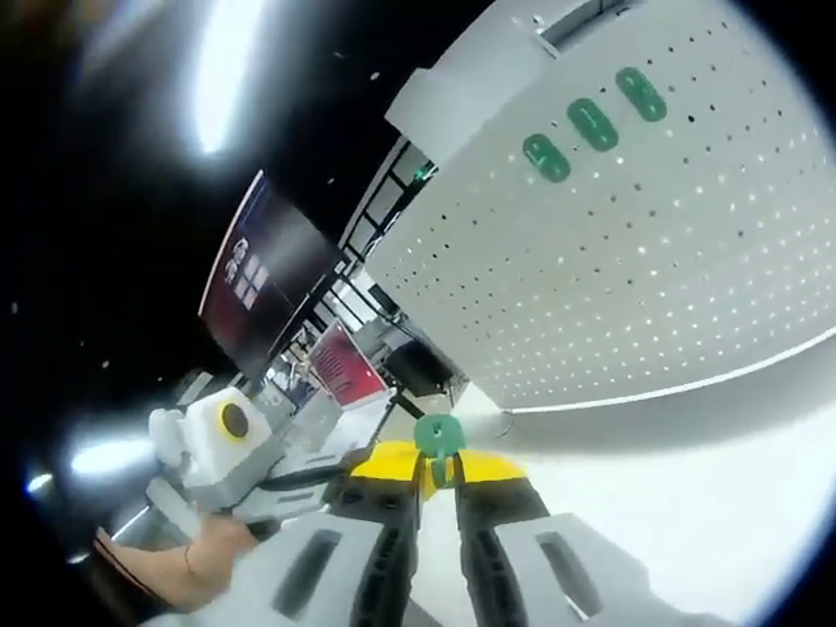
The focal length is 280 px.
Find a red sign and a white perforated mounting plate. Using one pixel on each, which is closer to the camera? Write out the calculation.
Red sign: at (341, 365), depth ≈ 79.3 cm
White perforated mounting plate: at (660, 271), depth ≈ 18.6 cm
Comparison: 18.6 < 79.3
Closer to the camera: white perforated mounting plate
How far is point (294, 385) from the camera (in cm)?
449.4
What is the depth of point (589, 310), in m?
0.260
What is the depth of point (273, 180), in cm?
52.5
